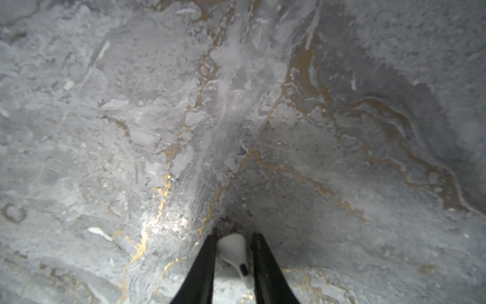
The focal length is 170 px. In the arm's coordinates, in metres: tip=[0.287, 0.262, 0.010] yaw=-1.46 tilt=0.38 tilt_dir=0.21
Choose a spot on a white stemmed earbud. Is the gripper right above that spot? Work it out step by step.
White stemmed earbud: pixel (231, 248)
Going straight down, the gripper lands at: (232, 244)
Offset right in the picture ≈ 0.000 m
Offset up in the picture ≈ 0.000 m
Picture right, in the arm's axes = (cos(yaw), sin(yaw)) = (cos(-1.46), sin(-1.46)) = (0.111, -0.994)
Picture up, in the arm's axes = (-sin(yaw), cos(yaw)) = (0.994, 0.111)
Move = offset right × picture right + offset up × picture up = 0.000 × (0.111, -0.994) + 0.000 × (0.994, 0.111) = (0.000, 0.000) m
Goal = tip + move = (0.287, 0.262) + (0.000, 0.000) = (0.287, 0.262) m
Distance to move = √(0.000² + 0.000²) = 0.000 m
Lined up (within 0.02 m)? 0.000 < 0.02, so yes
